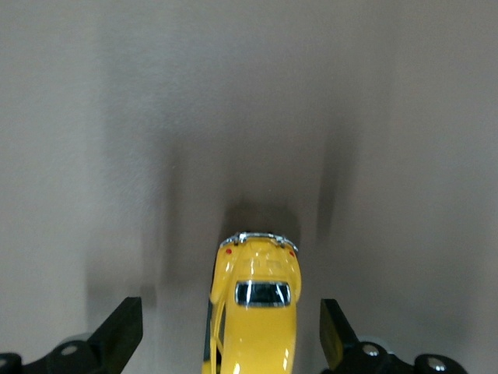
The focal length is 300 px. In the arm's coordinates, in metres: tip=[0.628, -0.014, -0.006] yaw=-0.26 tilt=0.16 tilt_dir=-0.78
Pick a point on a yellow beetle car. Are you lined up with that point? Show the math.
Yellow beetle car: pixel (257, 312)
Spot straight below the gripper: (232, 304)
Gap right in the image ≈ 0.008 m
Gap up in the image ≈ 0.019 m (measured in the arm's xy plane; from this camera angle, the point appears below the landing spot)
Image right, in the arm's axes = (cos(yaw), sin(yaw)) = (cos(-0.26), sin(-0.26)) = (0.966, -0.257)
Image up, in the arm's axes = (-sin(yaw), cos(yaw)) = (0.257, 0.966)
Move = gap right × image right + gap up × image up = 0.008 × (0.966, -0.257) + 0.019 × (0.257, 0.966) = (0.013, 0.016) m
New position = tip + move = (0.628, -0.014) + (0.013, 0.016) = (0.641, 0.002) m
Length of the move = √(0.013² + 0.016²) = 0.021 m
Lined up (within 0.02 m)? 0.021 ≥ 0.02, so no
